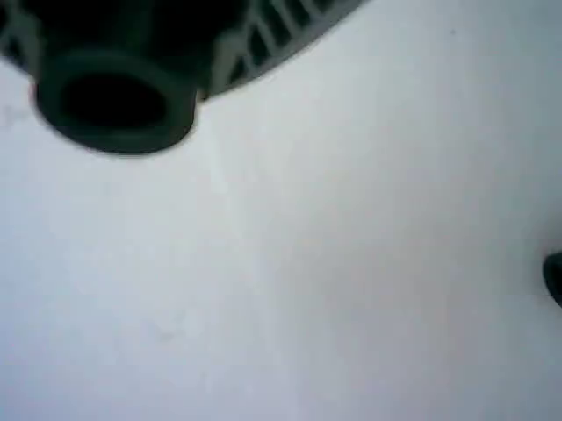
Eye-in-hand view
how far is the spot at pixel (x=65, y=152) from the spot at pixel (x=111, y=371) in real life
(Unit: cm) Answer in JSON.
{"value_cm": 11}

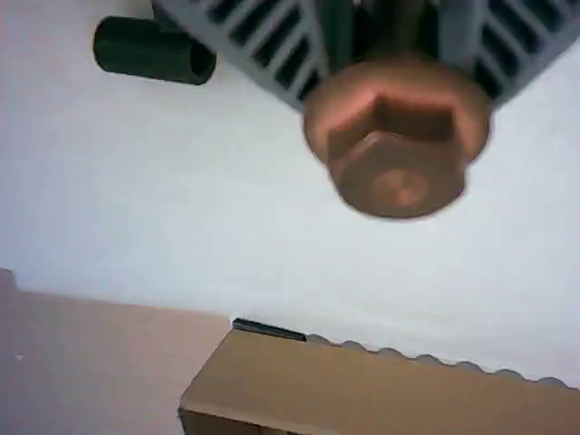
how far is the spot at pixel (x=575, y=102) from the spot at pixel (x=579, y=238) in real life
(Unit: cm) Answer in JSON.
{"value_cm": 4}

